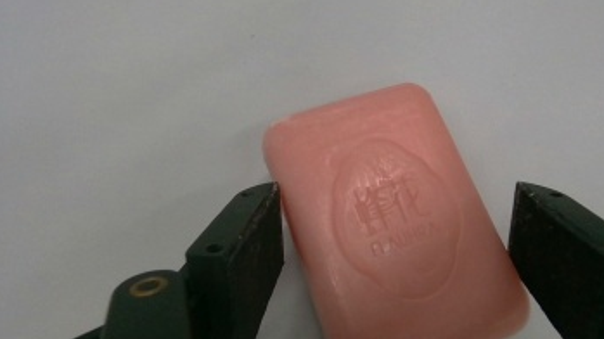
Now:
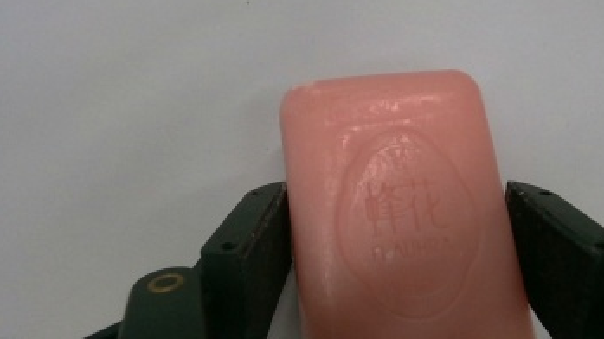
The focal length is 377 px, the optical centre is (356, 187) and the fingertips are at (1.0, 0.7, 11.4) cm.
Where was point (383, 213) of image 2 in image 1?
[373, 214]
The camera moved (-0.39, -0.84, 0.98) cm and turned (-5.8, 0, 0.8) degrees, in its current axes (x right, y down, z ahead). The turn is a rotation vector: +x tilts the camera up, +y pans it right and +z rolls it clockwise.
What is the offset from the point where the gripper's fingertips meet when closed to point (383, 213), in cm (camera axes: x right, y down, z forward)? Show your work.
Match in image 1: (373, 214)
Lens distortion: small
Corrected for the turn = (373, 214) rotated by (5.8, 0, -0.8) degrees = (373, 176)
Parallax in y = 176 − 213 = -37 px
Pixels from centre = 176 − 187 = -11 px
Depth = (focal length × move down − pixels from centre × move ahead) ÷ parallax = (377 × (-0.84) − (-11) × 0.98) ÷ (-37) = (-316.68 − (-10.78)) ÷ (-37) = -305.9 ÷ (-37) = 8.3 cm
Right of the camera = (x − centre x) × depth ÷ focal length = (383 − 356) × 8.3 ÷ 377 = 0.6 cm
Down from the camera = (y − centre y) × depth ÷ focal length = (213 − 187) × 8.3 ÷ 377 = 0.6 cm
Offset = (right, down, depth) − fingertips = (0.6, 0.6, 8.3) − (1.0, 0.7, 11.4) = (-0.4, -0.1, -3.1) cm
Between the fingers? maybe
